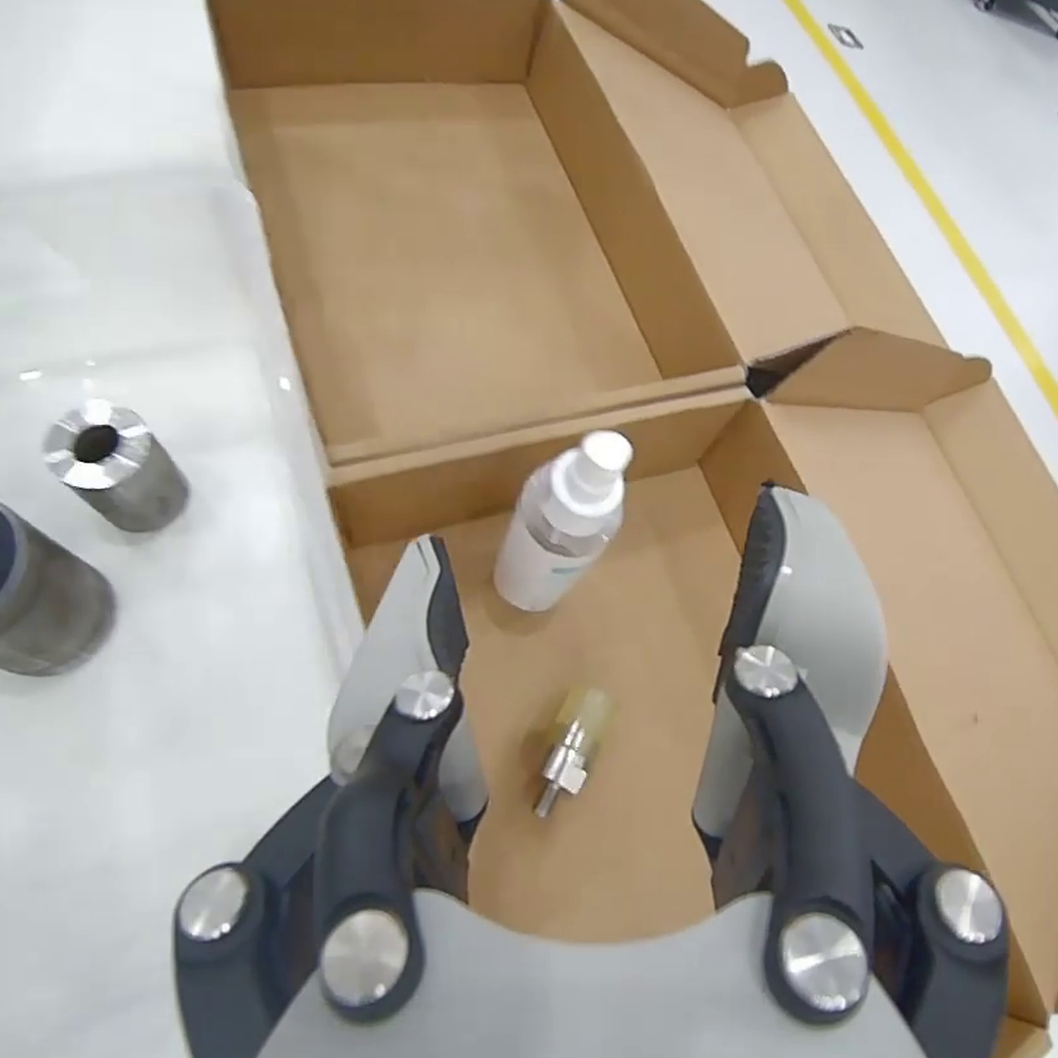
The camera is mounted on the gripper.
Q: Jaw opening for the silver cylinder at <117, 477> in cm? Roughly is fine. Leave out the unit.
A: 4
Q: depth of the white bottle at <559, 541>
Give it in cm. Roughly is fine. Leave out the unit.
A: 23
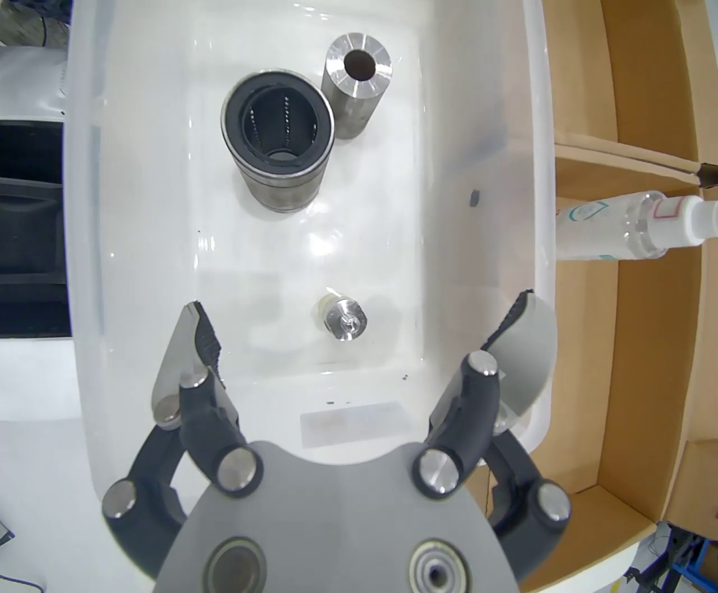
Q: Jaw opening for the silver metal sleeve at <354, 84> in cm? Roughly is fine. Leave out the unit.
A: 4
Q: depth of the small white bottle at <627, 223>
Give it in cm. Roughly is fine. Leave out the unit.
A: 14
